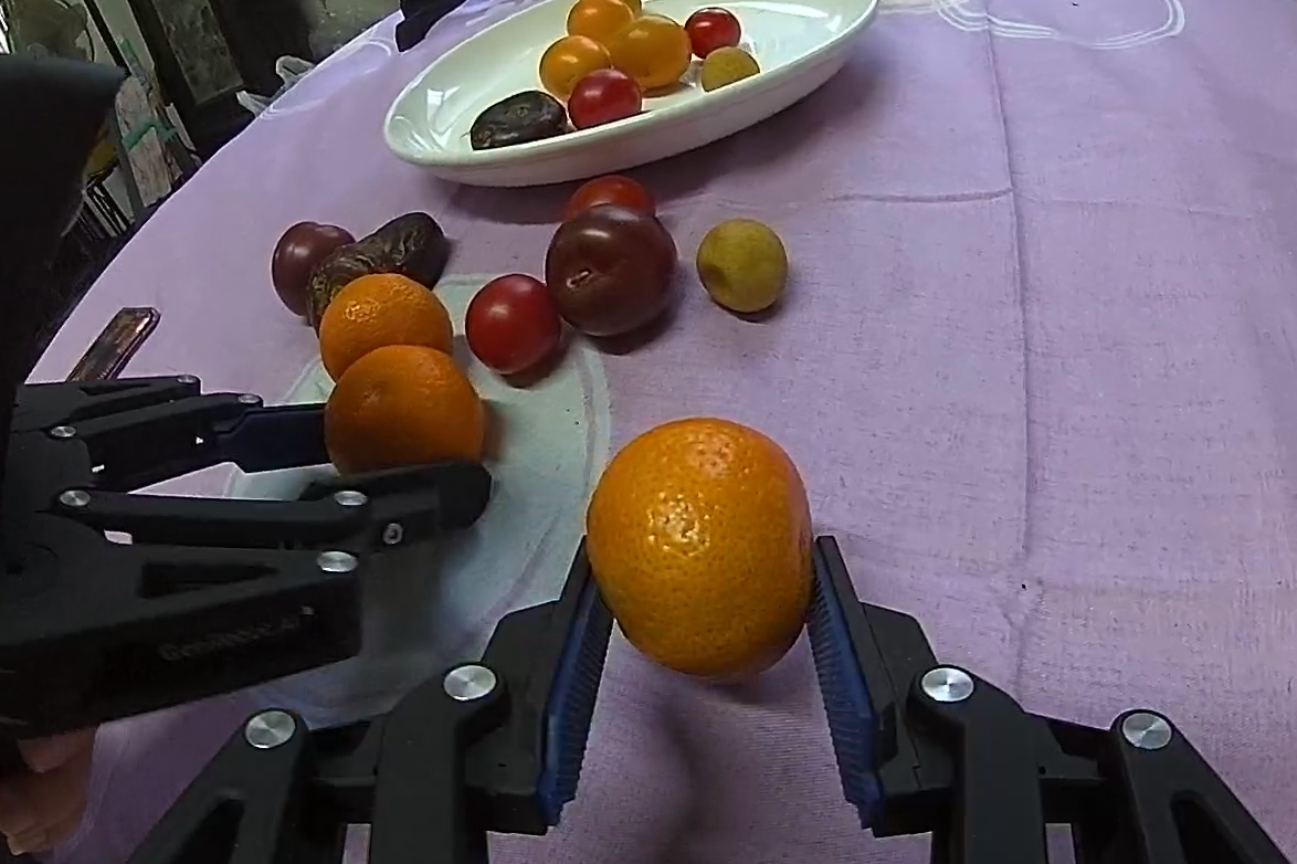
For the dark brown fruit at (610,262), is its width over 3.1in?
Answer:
No.
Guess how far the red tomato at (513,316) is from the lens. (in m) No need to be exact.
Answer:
0.19m.
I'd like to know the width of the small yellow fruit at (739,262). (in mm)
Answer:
About 26mm across.
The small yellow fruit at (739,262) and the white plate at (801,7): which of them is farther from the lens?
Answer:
The white plate lies farther out.
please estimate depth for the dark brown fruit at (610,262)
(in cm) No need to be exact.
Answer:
It's 18cm away.
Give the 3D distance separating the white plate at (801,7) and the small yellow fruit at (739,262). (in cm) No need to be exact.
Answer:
The distance is about 23cm.
